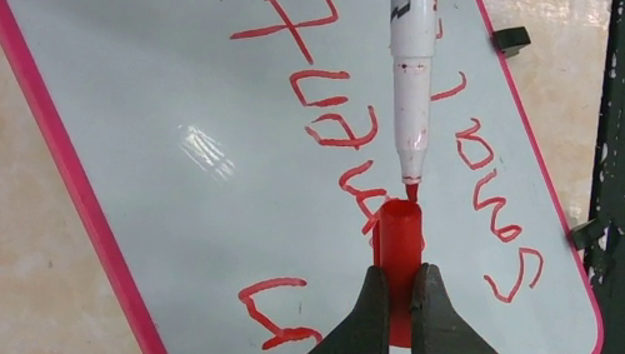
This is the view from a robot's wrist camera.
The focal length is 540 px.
| camera range to the surface at [50, 115] | 19.0 centimetres. |
| estimated depth of the surface at [285, 298] | 21.8 centimetres. |
| lens-to-surface at [241, 243] distance | 21.5 centimetres. |
